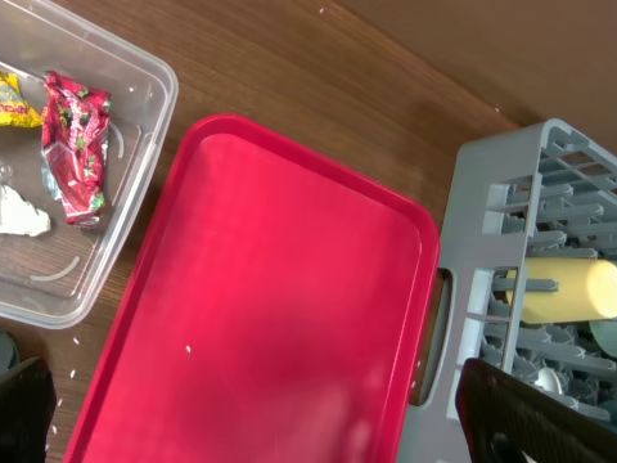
Estimate the camera's range to the red serving tray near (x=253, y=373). Give it in mm. Tell me briefly.
Maybe 378 mm.
What's the camera depth reading for the red wrapper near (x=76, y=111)? Give it in mm. Tell me briefly.
Approximately 329 mm.
vertical gripper-frame offset to the red wrapper? Give it in mm. Tell me briefly.
Approximately 14 mm up.
Which side of the fingers is the red serving tray on, and how far over? Give it in mm. Tell me briefly.
Roughly 4 mm to the left.
Is the red wrapper left or right of the gripper, and by how much? Give it in mm. Tell me briefly.
About 144 mm to the left.
